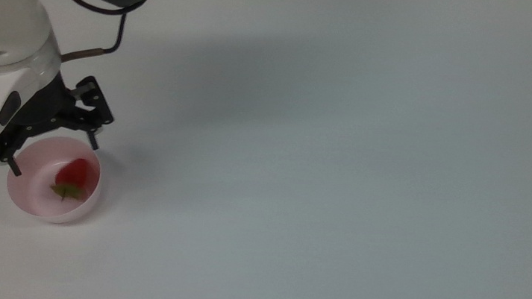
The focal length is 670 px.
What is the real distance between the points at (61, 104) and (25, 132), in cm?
5.8
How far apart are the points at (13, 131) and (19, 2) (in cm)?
20.6
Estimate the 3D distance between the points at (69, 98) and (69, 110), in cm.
1.7
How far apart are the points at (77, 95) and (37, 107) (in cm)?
6.9
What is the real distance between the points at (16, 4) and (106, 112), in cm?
22.4
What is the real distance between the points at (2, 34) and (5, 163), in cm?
23.9
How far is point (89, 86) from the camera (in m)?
0.724
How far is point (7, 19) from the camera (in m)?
0.542
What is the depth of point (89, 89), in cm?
72.3
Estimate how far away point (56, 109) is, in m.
0.679
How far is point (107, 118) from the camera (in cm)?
76.3
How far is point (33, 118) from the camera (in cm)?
66.5
